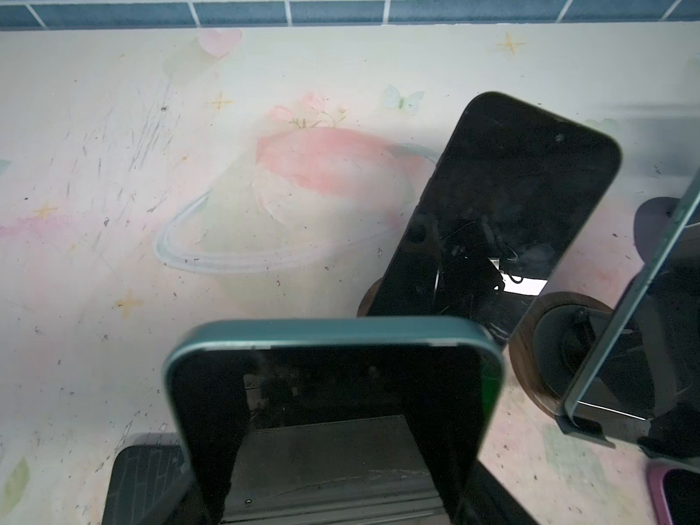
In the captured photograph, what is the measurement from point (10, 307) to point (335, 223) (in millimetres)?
290

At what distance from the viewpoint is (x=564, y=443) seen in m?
0.20

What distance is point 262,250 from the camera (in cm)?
25.8

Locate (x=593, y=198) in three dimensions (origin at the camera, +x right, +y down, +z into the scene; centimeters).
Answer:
(10.7, -2.6, 14.1)

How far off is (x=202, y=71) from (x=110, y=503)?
1.294ft

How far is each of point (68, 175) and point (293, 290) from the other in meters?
0.26

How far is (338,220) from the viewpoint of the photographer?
0.27 m

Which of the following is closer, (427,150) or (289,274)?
(289,274)

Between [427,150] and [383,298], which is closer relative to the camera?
[383,298]

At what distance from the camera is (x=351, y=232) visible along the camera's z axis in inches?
10.51

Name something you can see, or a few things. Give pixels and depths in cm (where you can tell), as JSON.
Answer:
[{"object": "black phone", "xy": [501, 209], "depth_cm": 14.9}, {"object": "teal-edged phone", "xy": [333, 359]}]

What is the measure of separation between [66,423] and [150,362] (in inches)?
2.76

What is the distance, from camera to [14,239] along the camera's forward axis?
259 mm

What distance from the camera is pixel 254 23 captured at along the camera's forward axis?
411mm

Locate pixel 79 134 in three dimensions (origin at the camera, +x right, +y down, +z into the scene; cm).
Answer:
(-29.1, -12.9, 31.0)

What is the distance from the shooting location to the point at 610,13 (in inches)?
16.10

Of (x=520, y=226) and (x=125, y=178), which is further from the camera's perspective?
(x=125, y=178)

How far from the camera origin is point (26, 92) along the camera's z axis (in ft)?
1.09
